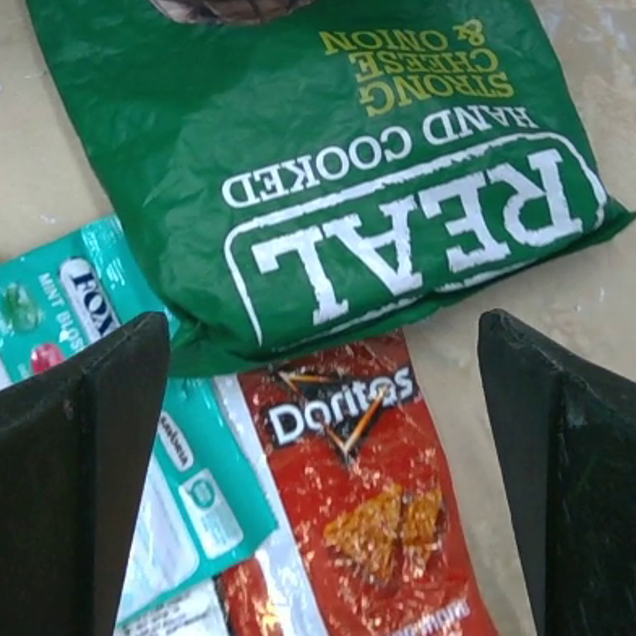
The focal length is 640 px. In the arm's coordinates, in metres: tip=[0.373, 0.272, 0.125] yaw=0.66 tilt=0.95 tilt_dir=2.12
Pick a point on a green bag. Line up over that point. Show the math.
Green bag: pixel (325, 117)
Spot straight below the gripper: (293, 311)
Offset right in the image ≈ 0.012 m
Offset up in the image ≈ 0.069 m
Image right, in the arm's axes = (cos(yaw), sin(yaw)) = (cos(0.66), sin(0.66)) = (0.790, 0.613)
Image up, in the arm's axes = (-sin(yaw), cos(yaw)) = (-0.613, 0.790)
Move = offset right × image right + offset up × image up = 0.012 × (0.790, 0.613) + 0.069 × (-0.613, 0.790) = (-0.033, 0.062) m
New position = tip + move = (0.373, 0.272) + (-0.033, 0.062) = (0.340, 0.334) m
Length of the move = √((-0.033)² + 0.062²) = 0.070 m
Already lined up (within 0.02 m)? 0.070 ≥ 0.02, so no
